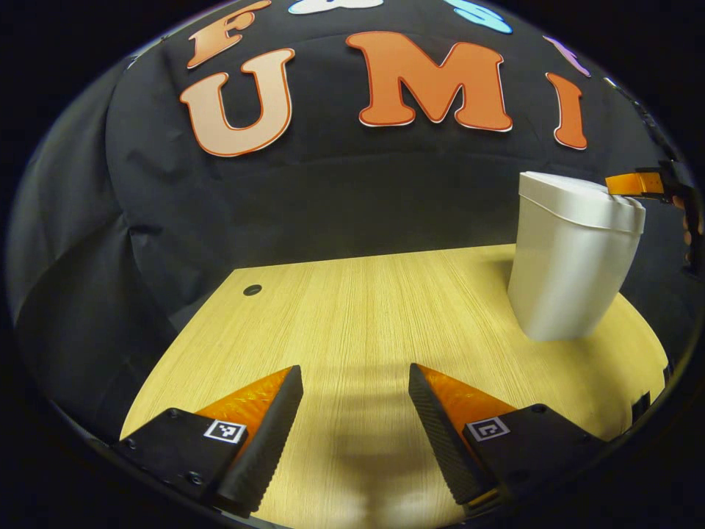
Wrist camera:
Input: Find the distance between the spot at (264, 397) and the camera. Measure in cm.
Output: 10.0 centimetres
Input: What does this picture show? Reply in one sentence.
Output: A fisheye view from a gripper shows a light wood-grain table with a white bin on its right side, in front of a black cloth backdrop decorated with large cut-out letters.
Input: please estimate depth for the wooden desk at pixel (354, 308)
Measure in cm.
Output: 47.6 centimetres
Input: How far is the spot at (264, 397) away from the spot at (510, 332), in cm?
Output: 43.1 centimetres
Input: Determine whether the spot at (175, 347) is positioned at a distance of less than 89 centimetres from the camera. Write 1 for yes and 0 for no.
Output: 1
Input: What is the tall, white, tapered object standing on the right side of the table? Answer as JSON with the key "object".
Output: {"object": "plastic bin"}
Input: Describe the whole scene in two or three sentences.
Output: Two black and orange gripper fingers reach in from the bottom over a mostly empty light wood tabletop. A tall white plastic container stands on the right, with another black and orange gripper at its upper edge. Behind the table hangs a dark cloth with colourful letters, including large orange and peach ones spelling UMI.
